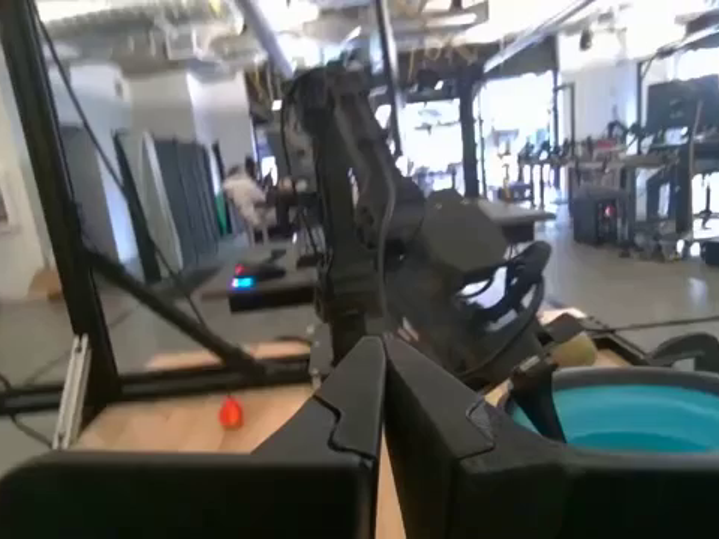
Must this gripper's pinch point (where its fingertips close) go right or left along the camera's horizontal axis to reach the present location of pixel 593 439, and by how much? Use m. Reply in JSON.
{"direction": "right", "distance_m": 0.203}

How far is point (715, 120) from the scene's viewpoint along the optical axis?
4022mm

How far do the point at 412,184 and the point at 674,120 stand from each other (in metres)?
4.633

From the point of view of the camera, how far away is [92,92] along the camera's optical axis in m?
4.919

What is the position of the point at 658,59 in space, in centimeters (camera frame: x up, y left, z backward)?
(199.5, -283.1, -466.6)

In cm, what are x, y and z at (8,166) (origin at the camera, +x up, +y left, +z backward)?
(108.5, 371.5, -495.7)

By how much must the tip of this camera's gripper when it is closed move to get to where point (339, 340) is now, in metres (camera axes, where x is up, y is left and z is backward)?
(-0.082, 0.036, -0.581)

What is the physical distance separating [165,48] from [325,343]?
16.900ft

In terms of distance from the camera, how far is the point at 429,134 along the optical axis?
4164mm

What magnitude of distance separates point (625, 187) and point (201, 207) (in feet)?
13.909

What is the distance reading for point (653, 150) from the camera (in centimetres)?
430.3

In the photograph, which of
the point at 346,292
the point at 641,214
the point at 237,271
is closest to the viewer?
the point at 346,292

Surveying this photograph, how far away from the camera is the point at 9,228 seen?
5061 millimetres

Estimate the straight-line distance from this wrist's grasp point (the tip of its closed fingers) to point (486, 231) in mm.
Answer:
304

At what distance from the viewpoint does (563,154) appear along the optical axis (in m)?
4.938

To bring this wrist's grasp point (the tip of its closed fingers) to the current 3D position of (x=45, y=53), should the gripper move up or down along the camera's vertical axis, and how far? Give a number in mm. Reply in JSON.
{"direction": "up", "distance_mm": 296}

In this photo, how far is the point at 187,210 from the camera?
207.05 inches

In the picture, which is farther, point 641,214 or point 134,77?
point 134,77

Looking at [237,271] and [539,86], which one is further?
[539,86]

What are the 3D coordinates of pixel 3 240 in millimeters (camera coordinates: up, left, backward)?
(318, 3874, -5099)

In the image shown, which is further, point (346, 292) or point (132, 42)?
point (132, 42)

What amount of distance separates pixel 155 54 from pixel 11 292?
9.998 feet

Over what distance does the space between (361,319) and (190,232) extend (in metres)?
4.990

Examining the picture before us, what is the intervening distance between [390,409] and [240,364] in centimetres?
64.6

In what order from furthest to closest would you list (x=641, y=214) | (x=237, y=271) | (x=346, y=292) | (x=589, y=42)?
(x=589, y=42) → (x=641, y=214) → (x=237, y=271) → (x=346, y=292)

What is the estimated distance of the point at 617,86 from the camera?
4.793 m

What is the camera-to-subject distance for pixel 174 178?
519.4 centimetres
